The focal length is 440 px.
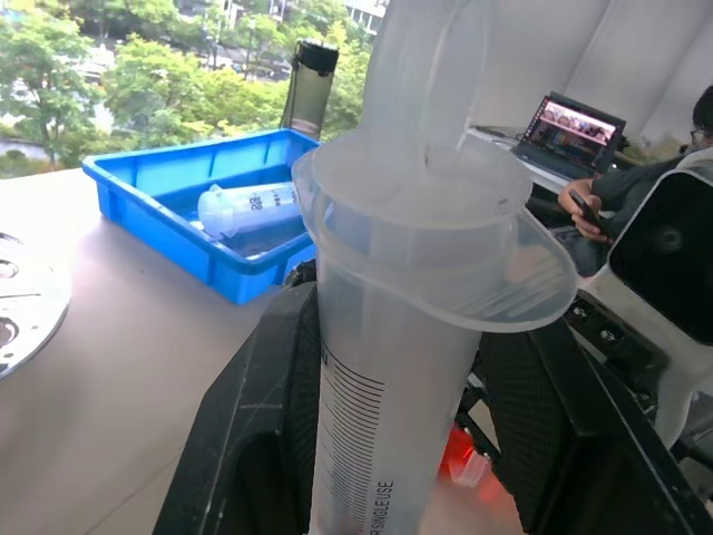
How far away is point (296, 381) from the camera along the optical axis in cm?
6.6

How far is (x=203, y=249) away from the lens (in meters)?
0.40

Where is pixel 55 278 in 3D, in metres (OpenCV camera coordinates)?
(-0.222, 0.001, 0.319)

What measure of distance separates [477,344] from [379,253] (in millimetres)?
31

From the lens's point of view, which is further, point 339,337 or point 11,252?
point 11,252

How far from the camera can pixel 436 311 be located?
0.07 meters

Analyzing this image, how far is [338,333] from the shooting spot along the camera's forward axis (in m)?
0.08

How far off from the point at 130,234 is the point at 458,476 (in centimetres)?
38.9

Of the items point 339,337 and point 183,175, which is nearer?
point 339,337

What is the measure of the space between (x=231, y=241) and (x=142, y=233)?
9.1 cm

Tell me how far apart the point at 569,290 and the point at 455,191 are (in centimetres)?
2.6

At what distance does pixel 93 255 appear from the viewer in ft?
1.37

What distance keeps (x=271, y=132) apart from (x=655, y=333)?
2.046ft

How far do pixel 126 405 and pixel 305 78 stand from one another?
0.58 m

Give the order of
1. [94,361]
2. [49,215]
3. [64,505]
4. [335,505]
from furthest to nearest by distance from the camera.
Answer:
[49,215], [94,361], [64,505], [335,505]

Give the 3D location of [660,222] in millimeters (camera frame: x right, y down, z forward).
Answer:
(90, -16, 130)

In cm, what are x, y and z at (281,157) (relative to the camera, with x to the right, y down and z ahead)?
(-12.4, -19.0, 70.8)

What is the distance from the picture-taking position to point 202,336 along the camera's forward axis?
37.2 cm

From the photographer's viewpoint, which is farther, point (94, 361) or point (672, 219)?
point (94, 361)

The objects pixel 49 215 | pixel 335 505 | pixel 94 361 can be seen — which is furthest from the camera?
pixel 49 215

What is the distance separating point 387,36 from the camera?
0.219ft

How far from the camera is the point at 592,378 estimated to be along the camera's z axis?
6.5cm

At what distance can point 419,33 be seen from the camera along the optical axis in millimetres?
64
